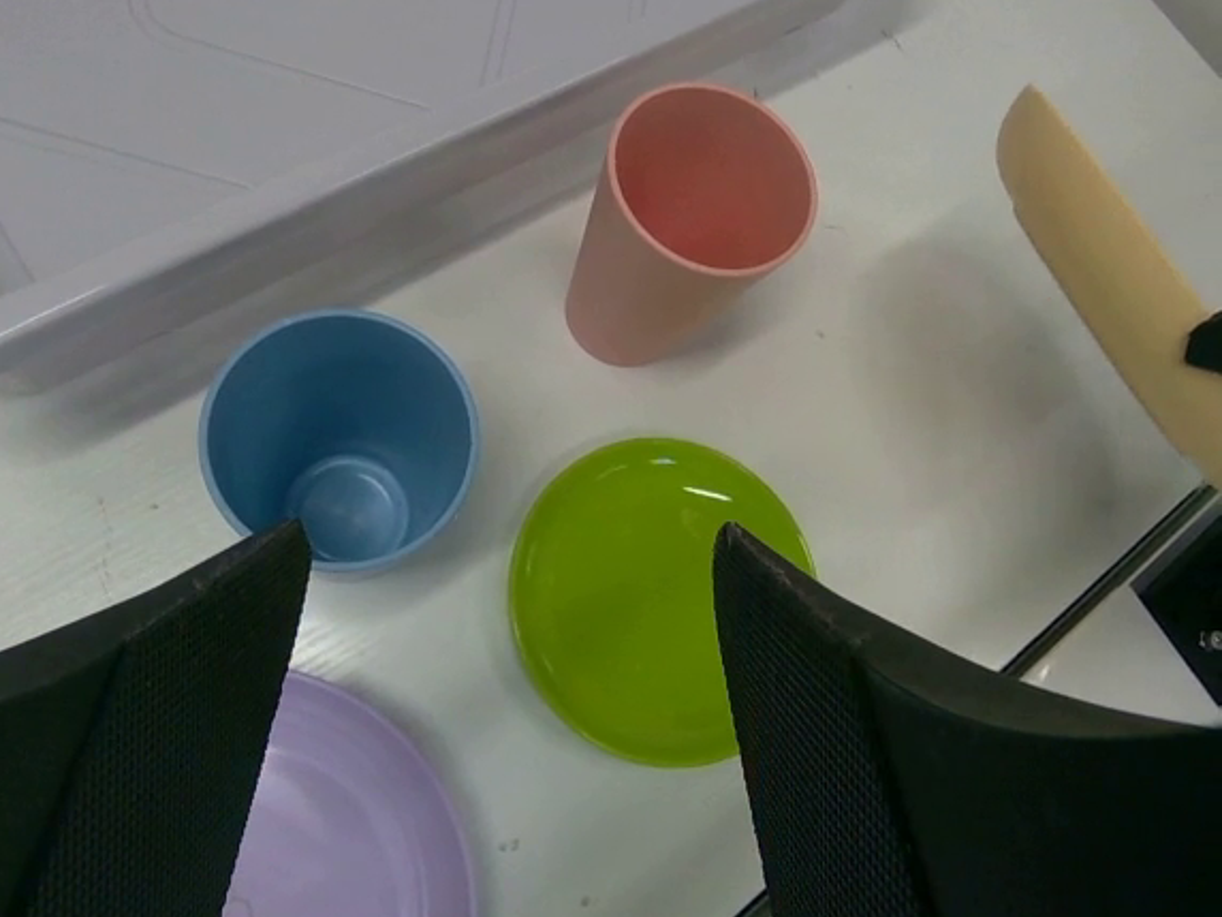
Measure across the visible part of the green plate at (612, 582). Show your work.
True size ≈ 14.8 cm
Opposite edges: (588, 737), (709, 449)
Size in pixels = sqrt((709 - 588)^2 + (737 - 449)^2) = 312 px
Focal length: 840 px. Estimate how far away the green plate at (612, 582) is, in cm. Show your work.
Distance = focal length * true size / size in pixels = 840 * 14.8 / 312 = 39.8 cm
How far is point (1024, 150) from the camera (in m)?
0.30
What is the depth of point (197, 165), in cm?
41.5
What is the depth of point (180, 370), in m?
0.39
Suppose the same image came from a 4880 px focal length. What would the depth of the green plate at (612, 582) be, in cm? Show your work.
Distance = focal length * true size / size in pixels = 4880 * 14.8 / 312 = 231.5 cm
